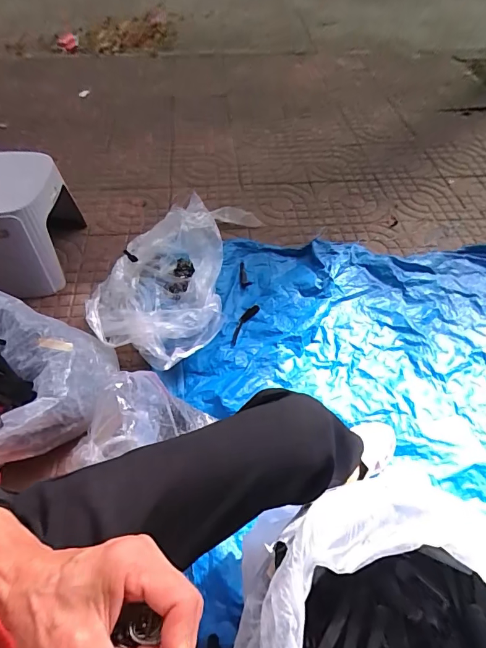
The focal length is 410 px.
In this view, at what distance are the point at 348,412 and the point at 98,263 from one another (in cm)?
78.4

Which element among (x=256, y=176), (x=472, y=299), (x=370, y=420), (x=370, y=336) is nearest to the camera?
(x=370, y=420)

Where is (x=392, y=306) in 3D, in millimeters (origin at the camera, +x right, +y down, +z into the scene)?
(407, -48, 1099)

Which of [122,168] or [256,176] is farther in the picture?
[256,176]

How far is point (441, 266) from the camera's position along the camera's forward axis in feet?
3.955

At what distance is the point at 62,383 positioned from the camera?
71.5 cm

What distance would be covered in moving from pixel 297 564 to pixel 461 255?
46.53 inches

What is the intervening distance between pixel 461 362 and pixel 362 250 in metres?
0.409

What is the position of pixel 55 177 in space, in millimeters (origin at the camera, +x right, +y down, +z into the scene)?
(-478, -376, 1036)

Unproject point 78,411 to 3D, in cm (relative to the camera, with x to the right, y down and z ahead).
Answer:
(-30.5, 16.2, 74.9)

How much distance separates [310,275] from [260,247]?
177 millimetres

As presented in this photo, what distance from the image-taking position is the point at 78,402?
745 mm

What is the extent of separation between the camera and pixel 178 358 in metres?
0.907

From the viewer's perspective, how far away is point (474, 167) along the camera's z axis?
1.594 metres

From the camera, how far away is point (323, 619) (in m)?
0.383

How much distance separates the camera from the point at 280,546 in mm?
385

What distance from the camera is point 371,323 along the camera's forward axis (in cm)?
106.2

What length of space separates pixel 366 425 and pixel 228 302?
0.454 meters

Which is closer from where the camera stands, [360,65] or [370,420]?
[370,420]

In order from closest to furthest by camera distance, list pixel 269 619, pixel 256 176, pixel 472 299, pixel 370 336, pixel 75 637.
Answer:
pixel 75 637
pixel 269 619
pixel 370 336
pixel 472 299
pixel 256 176

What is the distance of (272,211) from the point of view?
1357 millimetres

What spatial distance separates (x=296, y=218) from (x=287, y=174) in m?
0.305
